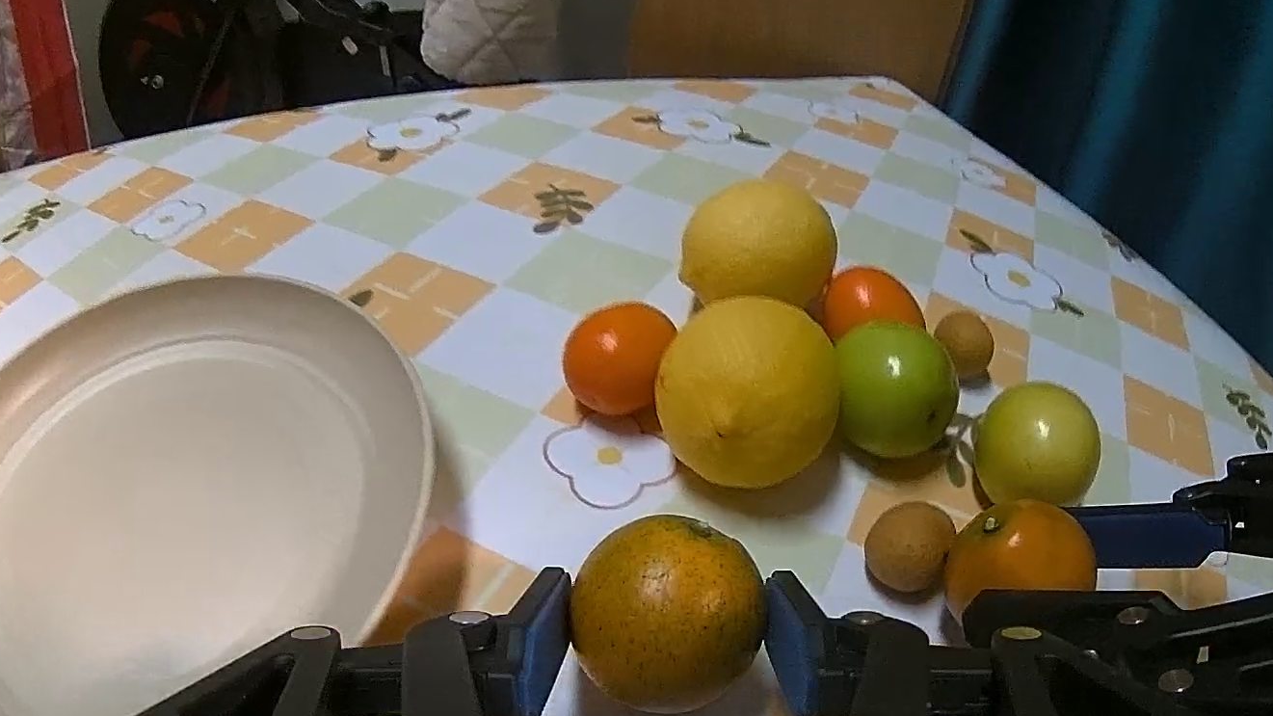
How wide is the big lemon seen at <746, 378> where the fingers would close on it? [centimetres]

approx. 5.6 centimetres

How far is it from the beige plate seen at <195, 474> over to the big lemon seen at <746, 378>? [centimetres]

approx. 17.8 centimetres

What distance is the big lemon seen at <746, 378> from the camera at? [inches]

approx. 7.8 inches

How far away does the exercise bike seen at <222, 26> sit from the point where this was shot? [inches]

approx. 34.8 inches

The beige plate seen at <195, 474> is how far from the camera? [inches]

approx. 7.8 inches

